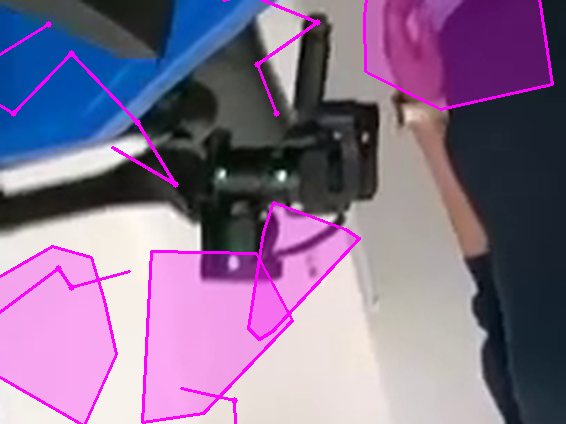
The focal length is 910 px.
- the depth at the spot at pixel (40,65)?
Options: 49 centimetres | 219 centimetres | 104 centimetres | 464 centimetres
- 49 centimetres
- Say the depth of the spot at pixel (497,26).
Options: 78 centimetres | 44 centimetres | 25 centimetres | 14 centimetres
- 78 centimetres
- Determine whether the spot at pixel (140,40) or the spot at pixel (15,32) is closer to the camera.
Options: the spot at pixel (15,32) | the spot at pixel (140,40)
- the spot at pixel (140,40)
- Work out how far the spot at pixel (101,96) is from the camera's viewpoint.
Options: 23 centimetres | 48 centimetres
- 48 centimetres
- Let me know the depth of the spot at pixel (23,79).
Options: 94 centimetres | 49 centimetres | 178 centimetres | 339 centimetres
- 49 centimetres
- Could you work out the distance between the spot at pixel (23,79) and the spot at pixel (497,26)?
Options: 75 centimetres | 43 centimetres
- 43 centimetres
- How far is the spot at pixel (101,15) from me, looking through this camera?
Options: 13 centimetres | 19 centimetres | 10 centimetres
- 10 centimetres
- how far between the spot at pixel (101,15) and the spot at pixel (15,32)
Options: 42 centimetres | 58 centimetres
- 42 centimetres
